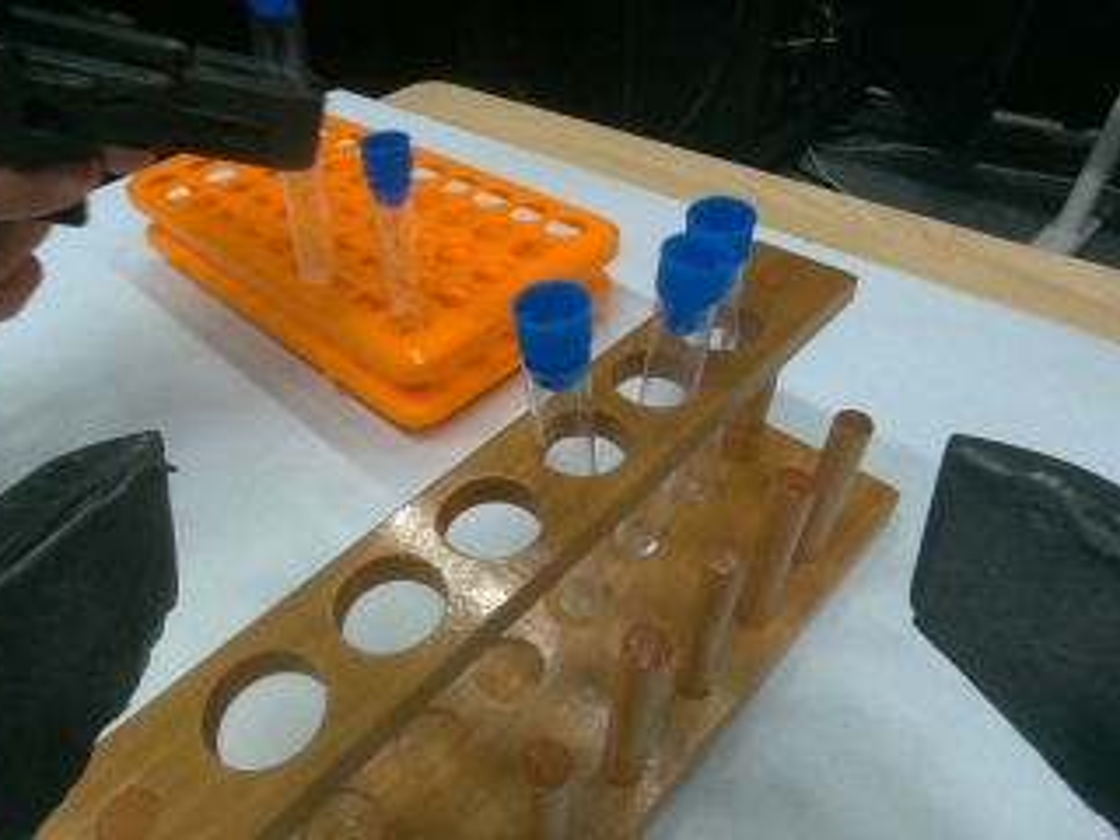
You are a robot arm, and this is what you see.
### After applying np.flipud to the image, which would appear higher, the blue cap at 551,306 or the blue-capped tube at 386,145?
the blue cap

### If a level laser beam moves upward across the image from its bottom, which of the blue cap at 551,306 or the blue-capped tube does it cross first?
the blue cap

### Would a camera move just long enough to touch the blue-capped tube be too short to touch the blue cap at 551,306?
no

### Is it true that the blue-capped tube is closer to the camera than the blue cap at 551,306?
no

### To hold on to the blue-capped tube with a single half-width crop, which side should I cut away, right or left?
right

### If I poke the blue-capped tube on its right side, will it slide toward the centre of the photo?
no

